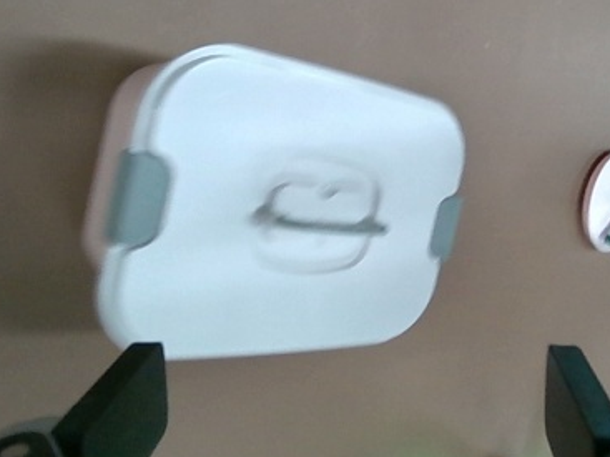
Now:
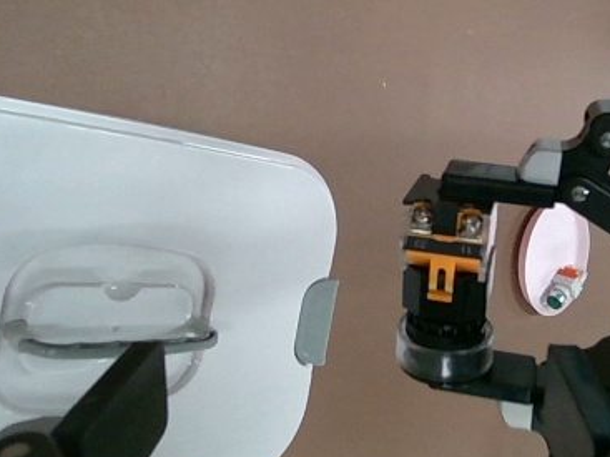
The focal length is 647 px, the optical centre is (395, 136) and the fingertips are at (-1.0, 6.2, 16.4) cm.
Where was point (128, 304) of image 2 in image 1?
[329, 202]
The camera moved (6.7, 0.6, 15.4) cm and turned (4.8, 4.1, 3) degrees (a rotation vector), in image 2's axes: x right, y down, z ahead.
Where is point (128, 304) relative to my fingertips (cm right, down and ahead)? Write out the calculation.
In image 1: (329, 202)
Lens distortion: small
Without the rotation = (329, 202) rotated by (-4.8, -4.1, -3) degrees = (286, 263)
Shift in x = 286 - 128 = 158 px
Pixels from centre = 286 - 395 = -109 px
Depth = (focal length × move right - pixels from centre × move ahead) / shift = (647 × 6.7 - (-109) × 15.4) / 158 = (4334.9 - (-1678.6)) / 158 = 6013.5 / 158 = 38.1 cm
Right of the camera ≈ -15.8 cm
Down from the camera ≈ 10.0 cm
From the fingertips = (right, down, depth) - fingertips = (-15.8, 10.0, 38.1) - (-1.0, 6.2, 16.4) = (-14.8, 3.8, 21.7) cm
Between the fingers? no
